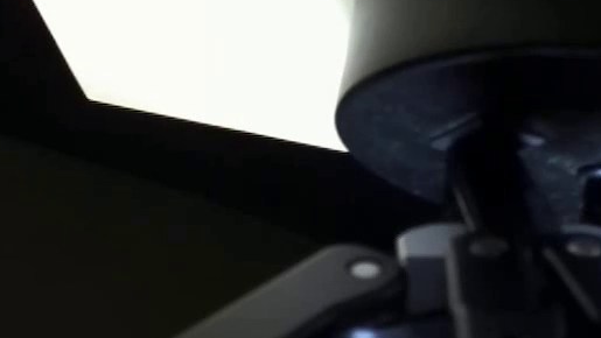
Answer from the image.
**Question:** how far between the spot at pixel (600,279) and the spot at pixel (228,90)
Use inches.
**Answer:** Approximately 6.3 inches.

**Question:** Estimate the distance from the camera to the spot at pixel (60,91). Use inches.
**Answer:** Approximately 78.0 inches.

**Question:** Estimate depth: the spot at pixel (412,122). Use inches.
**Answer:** Approximately 6.6 inches.

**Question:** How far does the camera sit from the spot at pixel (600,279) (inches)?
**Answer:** Approximately 4.7 inches.

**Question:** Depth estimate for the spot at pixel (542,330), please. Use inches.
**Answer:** Approximately 3.9 inches.

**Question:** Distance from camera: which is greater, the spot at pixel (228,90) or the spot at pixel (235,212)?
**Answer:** The spot at pixel (235,212).

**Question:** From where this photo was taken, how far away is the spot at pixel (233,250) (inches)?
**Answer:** Approximately 93.9 inches.

